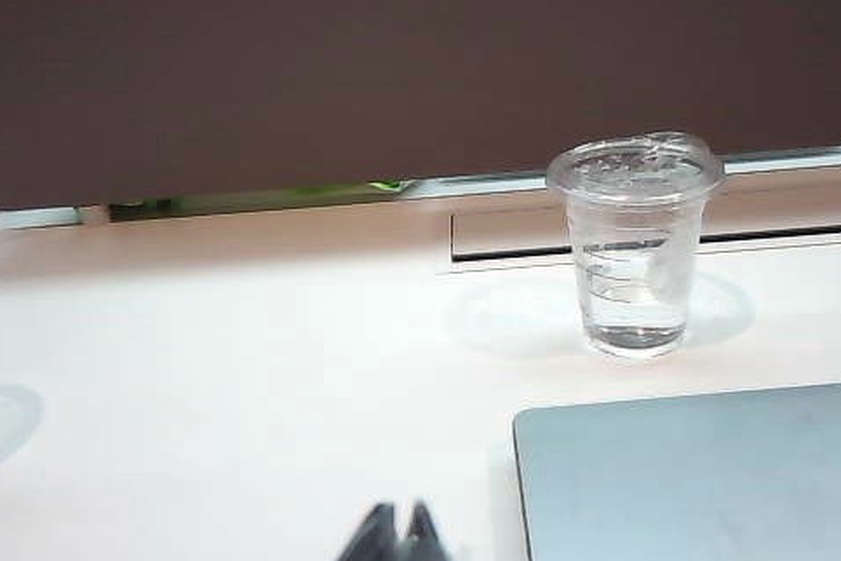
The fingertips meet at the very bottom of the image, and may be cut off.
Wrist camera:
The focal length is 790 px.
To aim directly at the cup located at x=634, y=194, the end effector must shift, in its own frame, down.
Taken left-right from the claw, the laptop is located 14.6 centimeters to the right.
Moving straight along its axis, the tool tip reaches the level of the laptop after 15.3 centimeters.
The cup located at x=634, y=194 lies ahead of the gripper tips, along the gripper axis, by 29.4 centimeters.
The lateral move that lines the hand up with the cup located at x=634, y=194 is 8.6 centimeters to the right.
